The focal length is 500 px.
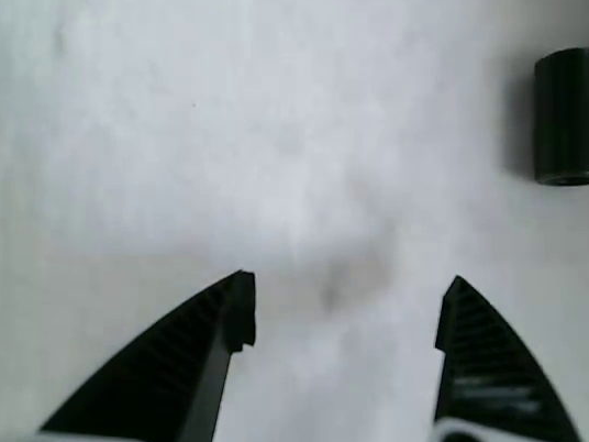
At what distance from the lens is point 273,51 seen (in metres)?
0.154

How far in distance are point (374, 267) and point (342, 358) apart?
2.8 cm

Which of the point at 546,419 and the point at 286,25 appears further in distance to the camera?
the point at 286,25

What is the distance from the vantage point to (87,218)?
0.149 meters

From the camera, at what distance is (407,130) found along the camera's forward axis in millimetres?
150

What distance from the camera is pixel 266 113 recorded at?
151 millimetres

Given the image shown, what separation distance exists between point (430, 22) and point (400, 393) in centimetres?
11.0

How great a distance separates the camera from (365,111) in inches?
5.93

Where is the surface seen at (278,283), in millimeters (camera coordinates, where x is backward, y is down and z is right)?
(-145, 18, -5)

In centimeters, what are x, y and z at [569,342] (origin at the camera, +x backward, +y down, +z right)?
(-14.2, 3.4, 7.7)

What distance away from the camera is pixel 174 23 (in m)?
0.155

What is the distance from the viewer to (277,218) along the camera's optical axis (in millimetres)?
148

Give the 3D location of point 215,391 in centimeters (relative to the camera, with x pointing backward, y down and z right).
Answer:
(-10.3, 3.5, -1.6)

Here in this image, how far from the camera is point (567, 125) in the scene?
13.5 cm

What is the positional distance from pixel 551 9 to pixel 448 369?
0.394ft

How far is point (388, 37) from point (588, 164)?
0.219 ft

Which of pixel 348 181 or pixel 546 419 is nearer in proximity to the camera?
pixel 546 419

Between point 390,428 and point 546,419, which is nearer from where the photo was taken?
point 546,419

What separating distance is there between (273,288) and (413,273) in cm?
4.1

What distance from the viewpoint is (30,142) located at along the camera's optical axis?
0.499 ft

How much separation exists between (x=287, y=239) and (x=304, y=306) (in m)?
0.020
